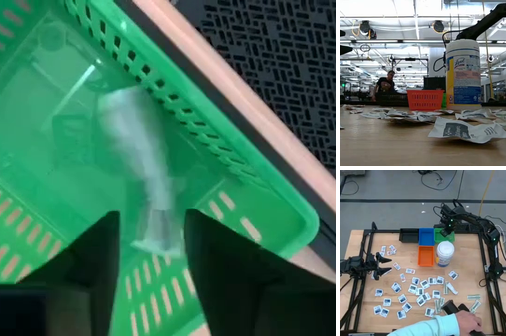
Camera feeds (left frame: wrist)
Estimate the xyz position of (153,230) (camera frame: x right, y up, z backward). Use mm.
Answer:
(-8, -32, -158)

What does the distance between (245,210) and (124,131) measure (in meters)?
0.066

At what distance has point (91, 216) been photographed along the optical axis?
6.30 inches

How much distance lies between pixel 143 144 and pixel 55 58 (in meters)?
0.059

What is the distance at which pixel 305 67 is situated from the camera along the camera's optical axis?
0.427m

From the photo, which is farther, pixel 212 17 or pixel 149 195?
pixel 212 17

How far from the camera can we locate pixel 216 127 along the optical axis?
4.01 inches

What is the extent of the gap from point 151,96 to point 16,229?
0.094 metres

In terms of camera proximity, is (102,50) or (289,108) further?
(289,108)

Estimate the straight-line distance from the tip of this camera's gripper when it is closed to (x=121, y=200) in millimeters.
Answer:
53

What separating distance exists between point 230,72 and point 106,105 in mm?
64

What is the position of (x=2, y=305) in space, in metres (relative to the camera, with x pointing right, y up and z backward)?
(-0.019, -0.016, -0.033)

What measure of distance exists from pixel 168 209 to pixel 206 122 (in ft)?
0.220

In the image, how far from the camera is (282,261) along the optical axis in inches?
2.82

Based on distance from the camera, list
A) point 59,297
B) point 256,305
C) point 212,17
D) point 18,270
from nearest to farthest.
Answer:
1. point 59,297
2. point 256,305
3. point 18,270
4. point 212,17

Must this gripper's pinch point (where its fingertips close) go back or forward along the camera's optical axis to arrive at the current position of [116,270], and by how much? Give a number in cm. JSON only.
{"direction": "back", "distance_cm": 2.1}

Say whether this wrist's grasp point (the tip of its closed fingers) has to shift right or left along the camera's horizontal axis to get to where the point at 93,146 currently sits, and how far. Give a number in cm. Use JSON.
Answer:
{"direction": "left", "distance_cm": 3.1}

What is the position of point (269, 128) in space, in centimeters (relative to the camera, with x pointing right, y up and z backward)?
(5.0, 2.0, -16.3)

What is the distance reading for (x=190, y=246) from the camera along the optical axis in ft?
0.324

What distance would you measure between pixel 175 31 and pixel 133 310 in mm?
136

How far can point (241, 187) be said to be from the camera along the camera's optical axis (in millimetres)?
150

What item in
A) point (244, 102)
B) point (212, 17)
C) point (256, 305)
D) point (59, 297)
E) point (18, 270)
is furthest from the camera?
point (212, 17)

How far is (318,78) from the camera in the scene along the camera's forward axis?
0.435 meters

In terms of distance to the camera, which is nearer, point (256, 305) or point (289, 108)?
point (256, 305)

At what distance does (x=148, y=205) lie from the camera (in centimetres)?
16.1

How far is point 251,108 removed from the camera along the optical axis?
0.519 feet

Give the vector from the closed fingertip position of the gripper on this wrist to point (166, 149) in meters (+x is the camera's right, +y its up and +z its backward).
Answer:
(0.006, 0.029, -0.045)
